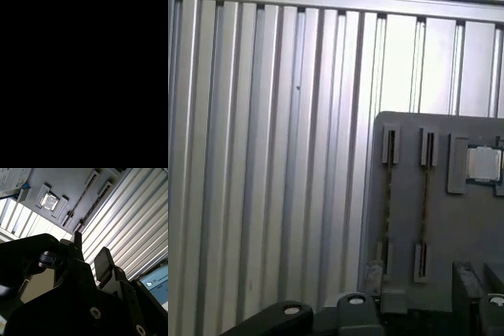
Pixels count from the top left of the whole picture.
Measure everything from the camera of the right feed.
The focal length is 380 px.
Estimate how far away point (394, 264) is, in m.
0.370
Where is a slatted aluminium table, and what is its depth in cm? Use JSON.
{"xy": [258, 162], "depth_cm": 37.1}
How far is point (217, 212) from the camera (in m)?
0.370
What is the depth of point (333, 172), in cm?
37.4
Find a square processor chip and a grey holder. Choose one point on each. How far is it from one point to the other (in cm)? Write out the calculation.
Square processor chip: at (484, 164), depth ≈ 36.2 cm
Grey holder: at (487, 228), depth ≈ 37.2 cm
Difference in the image plane ≈ 6.3 cm
Depth difference = 37.2 - 36.2 = 1.0 cm
Straight-line distance = sqrt(difference in the image plane^2 + depth difference^2) = sqrt(6.3^2 + 1.0^2) = 6.4 cm
